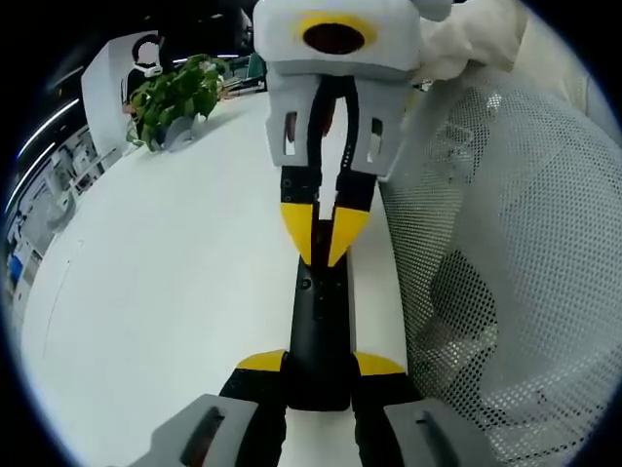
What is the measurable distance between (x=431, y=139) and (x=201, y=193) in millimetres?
289

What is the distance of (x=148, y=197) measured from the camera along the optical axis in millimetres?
279

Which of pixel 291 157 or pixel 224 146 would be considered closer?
pixel 291 157

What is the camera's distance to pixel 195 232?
203 millimetres

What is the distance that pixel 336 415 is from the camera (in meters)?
0.09

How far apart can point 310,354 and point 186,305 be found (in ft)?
0.36

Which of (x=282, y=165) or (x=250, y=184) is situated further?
(x=250, y=184)

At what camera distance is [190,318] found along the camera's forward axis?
134mm

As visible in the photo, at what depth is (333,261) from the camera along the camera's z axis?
13.9 cm

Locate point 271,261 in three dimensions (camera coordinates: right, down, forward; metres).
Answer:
(-0.033, 0.024, 0.170)

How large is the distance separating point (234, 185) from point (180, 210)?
0.269ft

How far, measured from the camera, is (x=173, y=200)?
25.7cm

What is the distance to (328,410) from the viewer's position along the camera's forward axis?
84 millimetres

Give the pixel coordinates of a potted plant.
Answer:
(174, 97)

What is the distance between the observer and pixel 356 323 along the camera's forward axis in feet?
0.42

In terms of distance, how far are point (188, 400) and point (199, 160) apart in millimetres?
397

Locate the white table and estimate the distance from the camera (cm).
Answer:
(174, 291), 15.1 cm

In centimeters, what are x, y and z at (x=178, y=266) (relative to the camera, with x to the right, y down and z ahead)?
(-13.1, 3.0, 17.1)

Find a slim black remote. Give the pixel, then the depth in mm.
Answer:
(316, 311), 127 mm

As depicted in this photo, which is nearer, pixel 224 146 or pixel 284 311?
pixel 284 311
